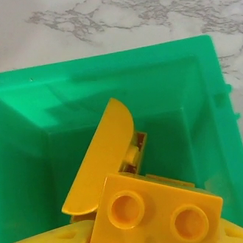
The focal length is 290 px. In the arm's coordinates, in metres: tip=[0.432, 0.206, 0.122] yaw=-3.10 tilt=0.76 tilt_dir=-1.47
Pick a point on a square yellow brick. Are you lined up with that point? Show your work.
Square yellow brick: at (155, 240)
Spot straight below the gripper: (146, 236)
Offset right in the picture: about 0.003 m
Offset up in the picture: about 0.000 m
Picture right, in the arm's axes = (cos(yaw), sin(yaw)) = (cos(-3.10), sin(-3.10)) = (-0.999, -0.042)
Picture up, in the arm's axes = (-sin(yaw), cos(yaw)) = (0.042, -0.999)
Move = offset right * picture right + offset up * picture up = 0.003 * (-0.999, -0.042) + 0.000 * (0.042, -0.999) = (-0.003, 0.000) m
New position = tip + move = (0.432, 0.206) + (-0.003, 0.000) = (0.429, 0.206) m
Distance to move = sqrt((-0.003)^2 + 0.000^2) = 0.003 m
Lined up (within 0.02 m)? 0.003 < 0.02, so yes
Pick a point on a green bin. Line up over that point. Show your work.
Green bin: at (18, 140)
Spot straight below the gripper: (146, 236)
Offset right in the picture: about -0.072 m
Offset up in the picture: about 0.046 m
Picture right, in the arm's axes = (cos(yaw), sin(yaw)) = (cos(-3.10), sin(-3.10)) = (-0.999, -0.042)
Picture up, in the arm's axes = (-sin(yaw), cos(yaw)) = (0.042, -0.999)
Move = offset right * picture right + offset up * picture up = -0.072 * (-0.999, -0.042) + 0.046 * (0.042, -0.999) = (0.074, -0.043) m
New position = tip + move = (0.432, 0.206) + (0.074, -0.043) = (0.506, 0.163) m
Distance to move = sqrt(0.074^2 + (-0.043)^2) = 0.086 m
Already lined up (within 0.02 m)? 0.086 >= 0.02, so no
